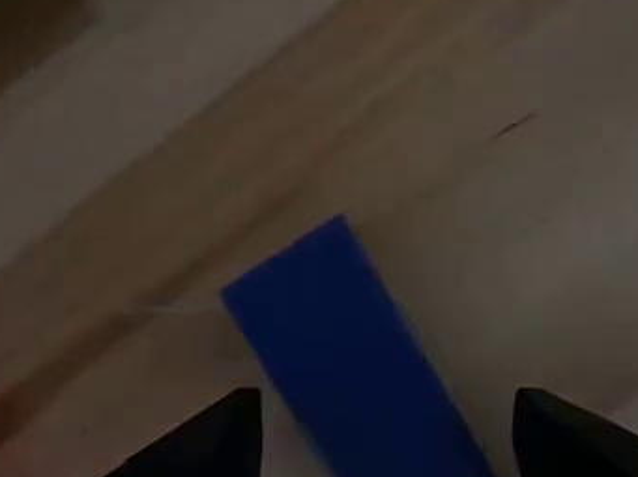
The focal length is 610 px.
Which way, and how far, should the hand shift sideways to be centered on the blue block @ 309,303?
Something like 0.6 in left.
